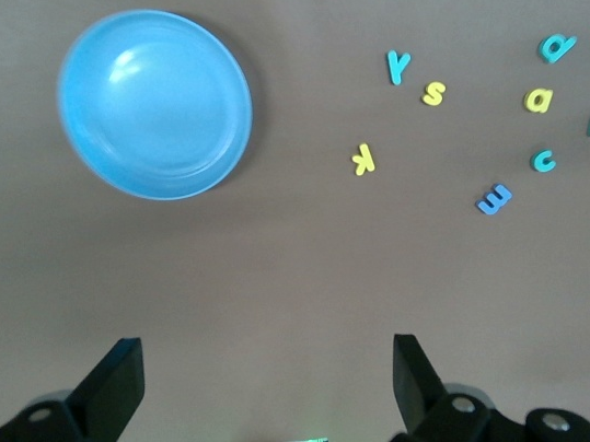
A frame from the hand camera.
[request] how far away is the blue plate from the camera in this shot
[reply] 0.457 metres
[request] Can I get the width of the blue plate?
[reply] 0.198 metres
